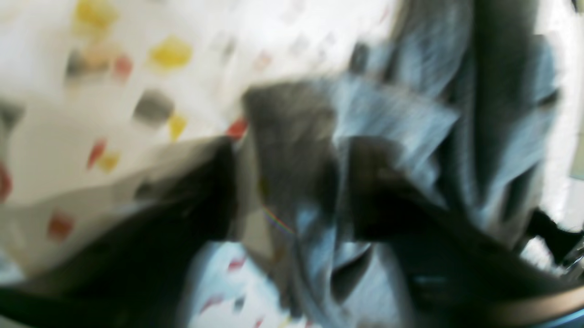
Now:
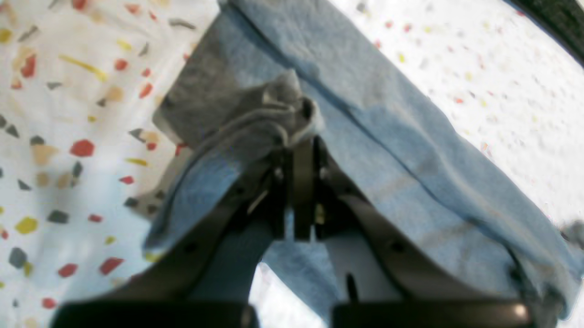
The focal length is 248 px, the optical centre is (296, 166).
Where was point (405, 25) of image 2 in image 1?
out of view
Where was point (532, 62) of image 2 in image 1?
out of view
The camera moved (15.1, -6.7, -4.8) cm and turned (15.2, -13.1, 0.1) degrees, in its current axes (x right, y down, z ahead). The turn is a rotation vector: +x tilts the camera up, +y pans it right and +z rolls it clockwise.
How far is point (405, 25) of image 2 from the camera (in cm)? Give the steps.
Same point in image 1: out of view, so can't triangulate
Depth ≈ 28.1 cm
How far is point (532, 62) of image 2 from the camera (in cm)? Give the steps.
Same point in image 1: out of view, so can't triangulate
Depth ≈ 34.4 cm
